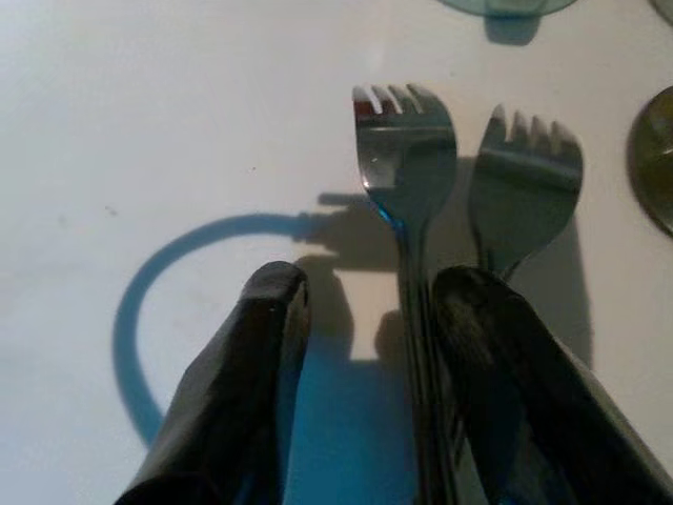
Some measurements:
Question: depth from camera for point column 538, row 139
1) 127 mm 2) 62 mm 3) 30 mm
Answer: 1)

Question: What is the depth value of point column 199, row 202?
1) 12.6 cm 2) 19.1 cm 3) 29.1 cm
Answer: 1)

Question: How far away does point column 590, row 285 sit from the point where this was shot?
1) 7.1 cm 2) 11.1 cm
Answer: 2)

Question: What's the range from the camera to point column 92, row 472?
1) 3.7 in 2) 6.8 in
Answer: 1)

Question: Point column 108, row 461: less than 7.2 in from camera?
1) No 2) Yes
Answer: 2)

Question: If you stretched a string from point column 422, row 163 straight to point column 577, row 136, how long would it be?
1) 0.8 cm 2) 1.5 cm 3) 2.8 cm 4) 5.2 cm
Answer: 4)

